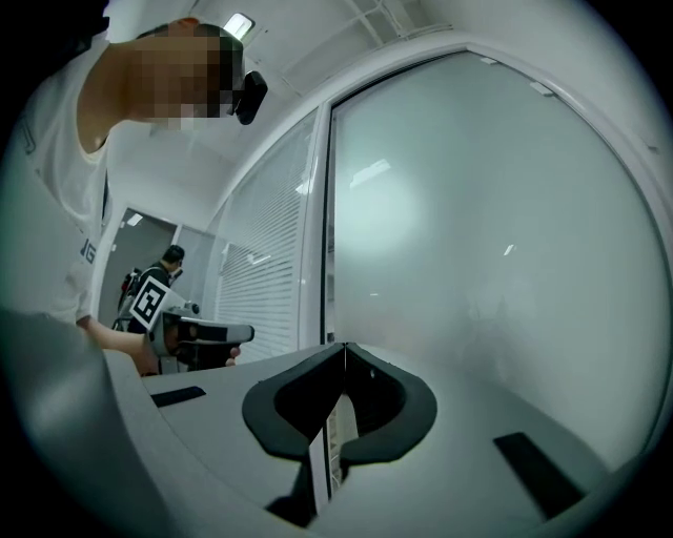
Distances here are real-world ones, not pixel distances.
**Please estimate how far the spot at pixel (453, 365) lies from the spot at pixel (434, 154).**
0.518 meters

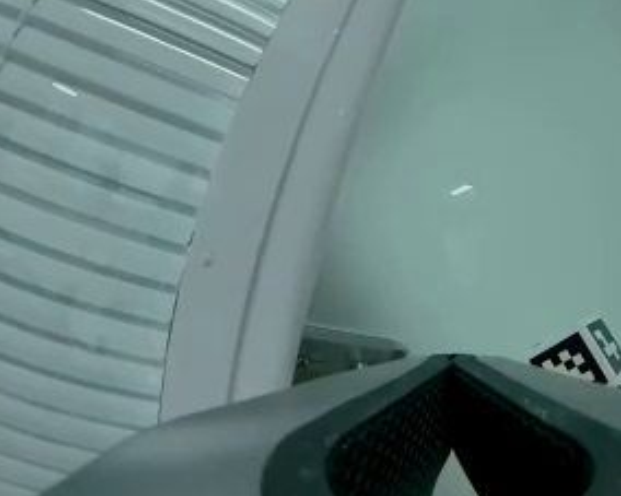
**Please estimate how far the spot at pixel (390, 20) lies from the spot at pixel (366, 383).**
0.223 meters

